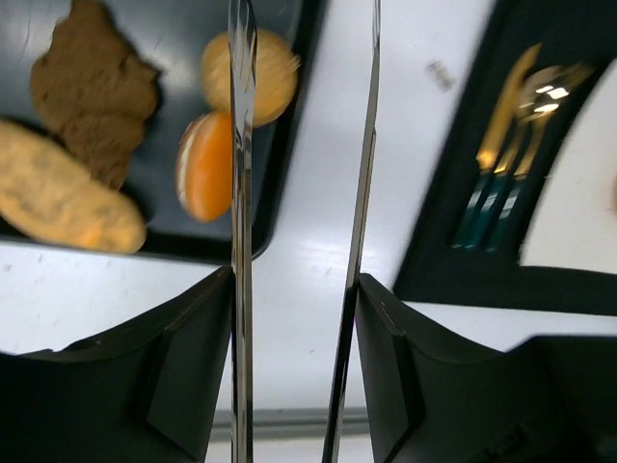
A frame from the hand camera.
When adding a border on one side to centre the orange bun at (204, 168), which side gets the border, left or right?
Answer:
Left
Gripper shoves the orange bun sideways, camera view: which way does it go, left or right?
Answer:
Left
